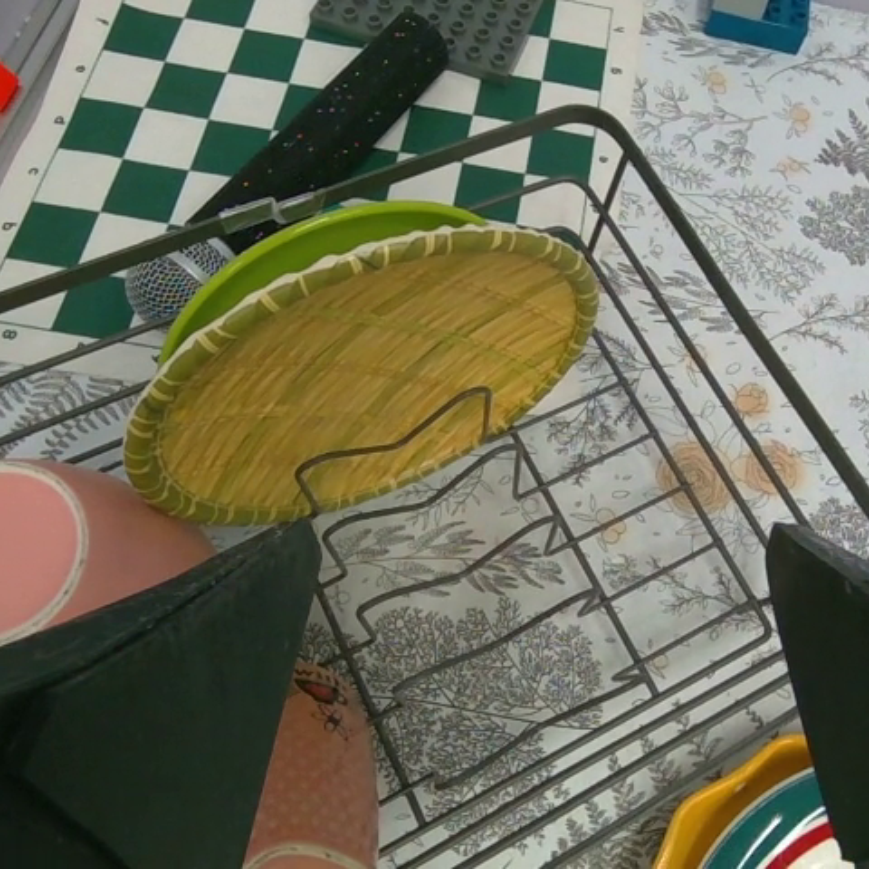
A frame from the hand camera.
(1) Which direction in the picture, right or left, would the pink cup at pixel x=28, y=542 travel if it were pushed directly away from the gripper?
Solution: left
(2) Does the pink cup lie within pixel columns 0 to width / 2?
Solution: yes
